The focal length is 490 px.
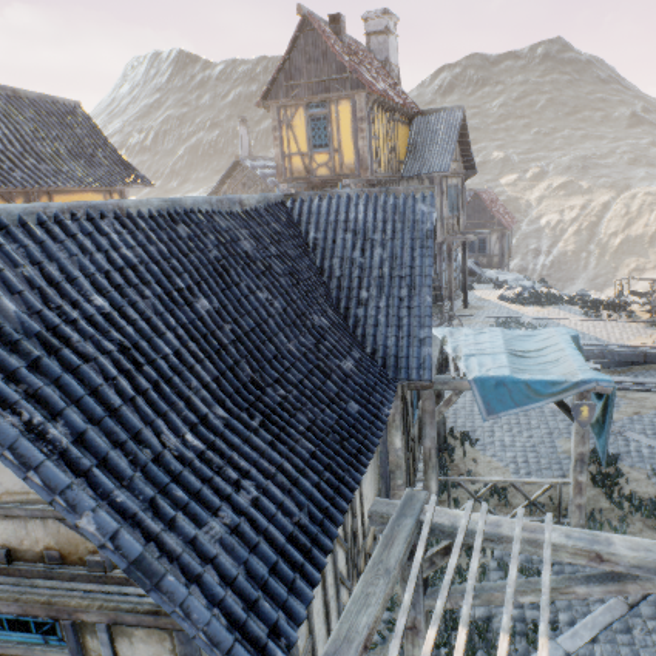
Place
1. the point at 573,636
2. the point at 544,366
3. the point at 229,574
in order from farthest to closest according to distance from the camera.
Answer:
the point at 544,366
the point at 573,636
the point at 229,574

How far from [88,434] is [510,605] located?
11.4 feet

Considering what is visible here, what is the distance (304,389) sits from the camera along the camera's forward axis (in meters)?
5.98

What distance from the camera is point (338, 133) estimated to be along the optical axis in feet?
62.0

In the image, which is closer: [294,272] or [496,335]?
[294,272]

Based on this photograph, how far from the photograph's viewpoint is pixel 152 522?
3.43 meters

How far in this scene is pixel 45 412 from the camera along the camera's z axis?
11.6 feet

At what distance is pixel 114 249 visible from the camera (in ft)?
17.0

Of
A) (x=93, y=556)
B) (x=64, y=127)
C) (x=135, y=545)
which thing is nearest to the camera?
(x=135, y=545)

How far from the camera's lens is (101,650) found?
4.36 m

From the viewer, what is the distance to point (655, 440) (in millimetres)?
11500

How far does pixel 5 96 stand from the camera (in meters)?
15.9

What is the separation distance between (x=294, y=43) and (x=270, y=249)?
14.4 meters

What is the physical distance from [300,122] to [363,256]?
12.5 meters

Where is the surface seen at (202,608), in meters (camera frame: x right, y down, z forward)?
(-0.75, 1.72, 3.21)

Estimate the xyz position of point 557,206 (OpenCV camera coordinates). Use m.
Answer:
(35.26, -18.75, 71.20)

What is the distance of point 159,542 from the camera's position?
338cm

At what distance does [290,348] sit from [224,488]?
9.02 feet

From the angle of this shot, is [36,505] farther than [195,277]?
No

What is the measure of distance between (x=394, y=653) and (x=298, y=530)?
1.18 m

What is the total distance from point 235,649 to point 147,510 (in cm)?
105

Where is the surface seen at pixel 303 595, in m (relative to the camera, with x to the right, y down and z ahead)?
(-0.16, 2.00, 3.83)

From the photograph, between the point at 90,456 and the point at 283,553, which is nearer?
the point at 90,456
